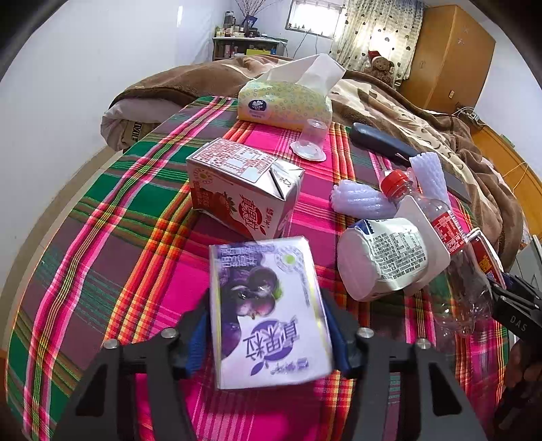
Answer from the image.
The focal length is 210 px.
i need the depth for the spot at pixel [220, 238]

Estimated at 14.9 cm.

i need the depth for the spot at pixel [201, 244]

Estimated at 14.3 cm.

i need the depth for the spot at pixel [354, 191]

Estimated at 16.4 cm.

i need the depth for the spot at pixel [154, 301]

Estimated at 11.3 cm.

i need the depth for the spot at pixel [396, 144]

Estimated at 27.4 cm.

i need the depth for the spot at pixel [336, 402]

Estimated at 9.2 cm.

